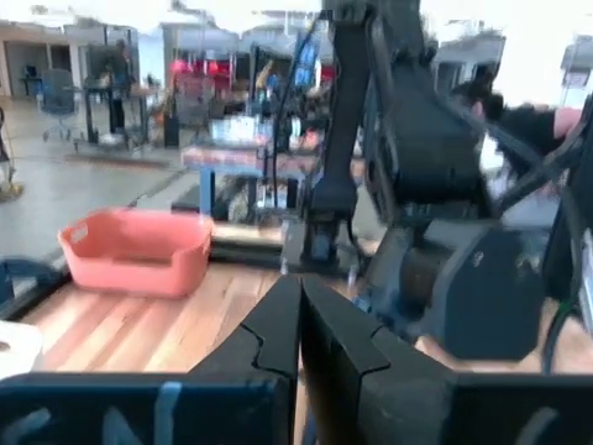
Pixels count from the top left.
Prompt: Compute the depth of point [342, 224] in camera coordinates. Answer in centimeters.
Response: about 65.5 centimeters

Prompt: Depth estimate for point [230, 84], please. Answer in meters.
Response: about 4.738 meters

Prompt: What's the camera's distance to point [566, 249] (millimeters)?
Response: about 611 millimeters

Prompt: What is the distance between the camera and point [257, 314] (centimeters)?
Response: about 7.9 centimeters

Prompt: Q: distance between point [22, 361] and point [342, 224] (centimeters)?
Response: about 46.7 centimeters

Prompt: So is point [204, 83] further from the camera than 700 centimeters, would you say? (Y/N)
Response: N

